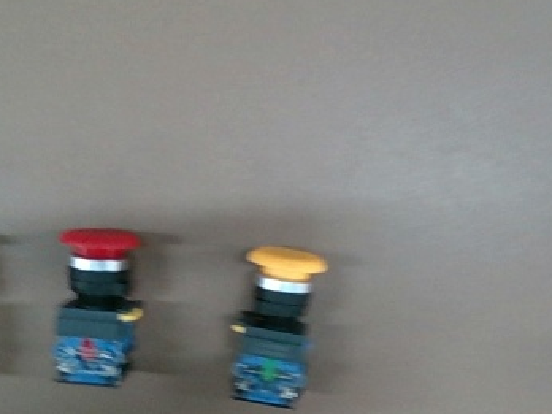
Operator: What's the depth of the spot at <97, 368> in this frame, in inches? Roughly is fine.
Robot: roughly 12 inches
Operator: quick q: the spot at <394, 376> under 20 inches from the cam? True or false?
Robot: true
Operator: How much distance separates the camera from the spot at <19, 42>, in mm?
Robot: roughly 343 millimeters
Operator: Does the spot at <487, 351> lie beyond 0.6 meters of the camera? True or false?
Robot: false
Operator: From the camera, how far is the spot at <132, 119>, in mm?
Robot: roughly 340 millimeters
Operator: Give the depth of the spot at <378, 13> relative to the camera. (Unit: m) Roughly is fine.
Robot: roughly 0.33 meters
